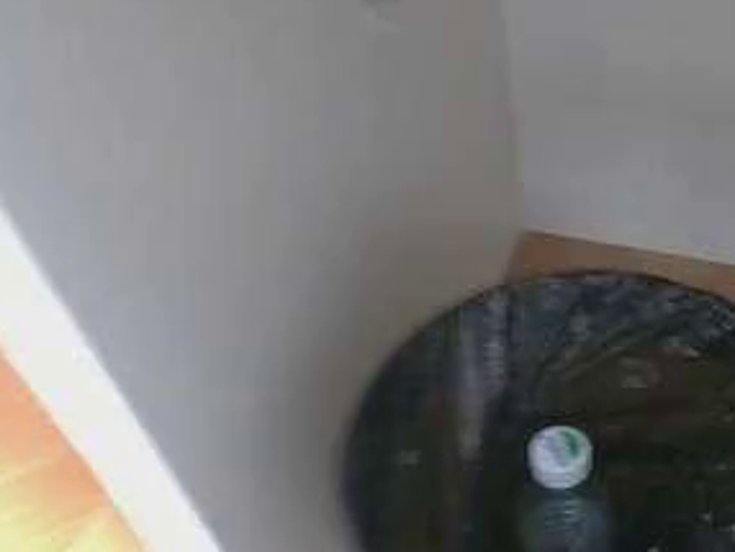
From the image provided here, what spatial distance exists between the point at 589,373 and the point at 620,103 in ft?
1.017

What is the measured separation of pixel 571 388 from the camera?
0.613 metres

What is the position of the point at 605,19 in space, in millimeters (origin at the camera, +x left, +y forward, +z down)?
(-185, 777, -199)

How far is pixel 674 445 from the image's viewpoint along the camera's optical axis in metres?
0.601

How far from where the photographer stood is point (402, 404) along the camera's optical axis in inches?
22.12

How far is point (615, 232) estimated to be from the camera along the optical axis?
37.00 inches

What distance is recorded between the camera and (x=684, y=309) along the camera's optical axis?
56.4 centimetres

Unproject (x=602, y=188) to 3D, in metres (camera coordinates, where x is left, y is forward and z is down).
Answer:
(-0.214, 0.905, -0.079)

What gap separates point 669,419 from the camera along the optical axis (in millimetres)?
599

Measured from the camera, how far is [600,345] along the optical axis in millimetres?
597

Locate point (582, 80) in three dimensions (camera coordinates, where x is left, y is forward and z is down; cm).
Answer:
(-17.8, 82.7, -16.1)

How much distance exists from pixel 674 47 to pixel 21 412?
64.1cm

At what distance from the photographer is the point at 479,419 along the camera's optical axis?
600mm

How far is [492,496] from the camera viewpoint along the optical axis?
607mm
